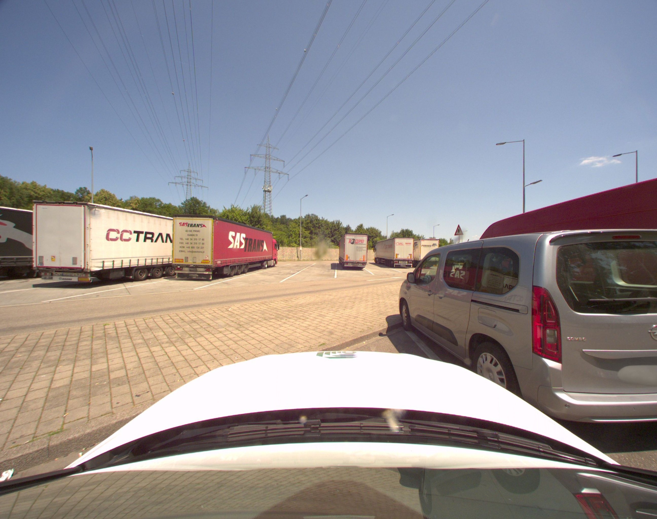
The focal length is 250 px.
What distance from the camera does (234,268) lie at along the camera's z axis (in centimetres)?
1866

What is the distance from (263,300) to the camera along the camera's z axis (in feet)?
28.3

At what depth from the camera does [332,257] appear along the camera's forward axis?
55199mm

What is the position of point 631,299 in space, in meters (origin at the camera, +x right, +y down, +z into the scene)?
(2.43, 0.33, 2.00)

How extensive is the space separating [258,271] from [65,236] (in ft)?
42.8

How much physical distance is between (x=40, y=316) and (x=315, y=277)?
1408 cm

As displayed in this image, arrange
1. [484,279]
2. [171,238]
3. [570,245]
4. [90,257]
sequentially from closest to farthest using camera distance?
[570,245]
[484,279]
[90,257]
[171,238]

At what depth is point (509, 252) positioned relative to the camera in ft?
7.81

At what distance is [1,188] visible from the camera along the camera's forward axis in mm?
73654

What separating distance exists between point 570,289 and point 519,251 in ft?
1.90

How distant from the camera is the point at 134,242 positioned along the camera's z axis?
45.9 ft

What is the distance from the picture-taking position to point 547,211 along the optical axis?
189 inches

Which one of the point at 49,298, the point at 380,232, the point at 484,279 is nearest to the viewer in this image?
the point at 484,279

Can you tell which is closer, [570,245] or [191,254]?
[570,245]

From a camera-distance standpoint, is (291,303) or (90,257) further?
(90,257)

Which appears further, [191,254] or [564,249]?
[191,254]

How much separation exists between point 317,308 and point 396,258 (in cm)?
2670

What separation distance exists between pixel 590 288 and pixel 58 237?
17709mm

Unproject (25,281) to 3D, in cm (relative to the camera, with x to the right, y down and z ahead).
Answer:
(-1719, 128, 1372)

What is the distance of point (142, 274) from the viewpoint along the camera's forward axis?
14.8 metres

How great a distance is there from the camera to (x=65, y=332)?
14.9ft

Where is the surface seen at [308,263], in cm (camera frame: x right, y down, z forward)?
(-391, 89, 3949)

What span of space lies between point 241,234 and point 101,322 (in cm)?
1415
